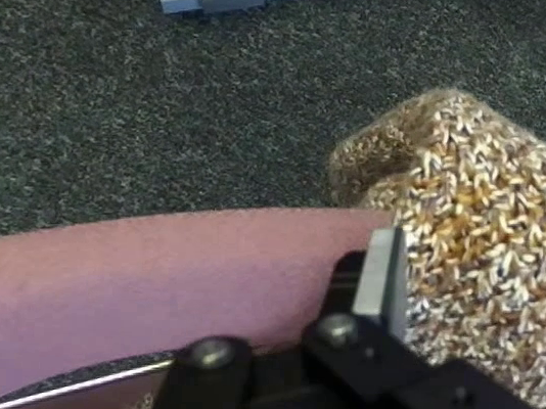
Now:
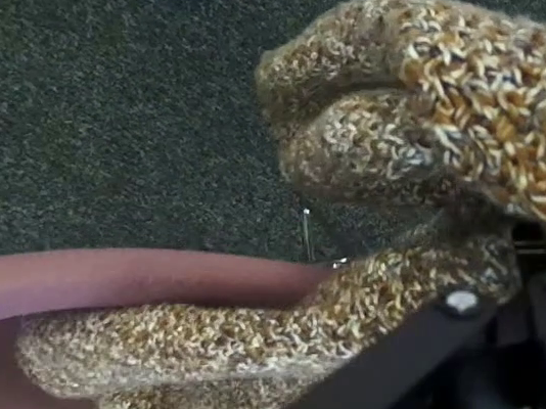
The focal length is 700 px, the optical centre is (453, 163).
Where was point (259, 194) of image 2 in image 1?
hidden
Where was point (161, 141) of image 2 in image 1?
[213, 191]
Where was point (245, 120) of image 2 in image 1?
[306, 159]
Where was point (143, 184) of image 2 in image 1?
hidden
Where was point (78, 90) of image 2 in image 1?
[118, 139]
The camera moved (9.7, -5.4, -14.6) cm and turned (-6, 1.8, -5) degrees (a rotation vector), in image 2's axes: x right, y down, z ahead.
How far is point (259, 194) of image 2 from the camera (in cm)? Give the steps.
Same point in image 1: hidden, so can't triangulate
Depth by eye ≈ 108.3 cm
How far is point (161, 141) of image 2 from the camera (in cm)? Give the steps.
Same point in image 1: (213, 191)
Lens distortion: small
Without the rotation = (213, 191) rotated by (6, -1.8, 5) degrees = (189, 95)
Parallax in y = 95 − 141 = -46 px
Pixels from centre = 95 − 163 = -68 px
Depth = (focal length × move down − pixels from centre × move ahead) / parallax = (700 × (-5.4) − (-68) × (-14.6)) / (-46) = (-3780 − 992.8) / (-46) = -4772.8 / (-46) = 103.8 cm
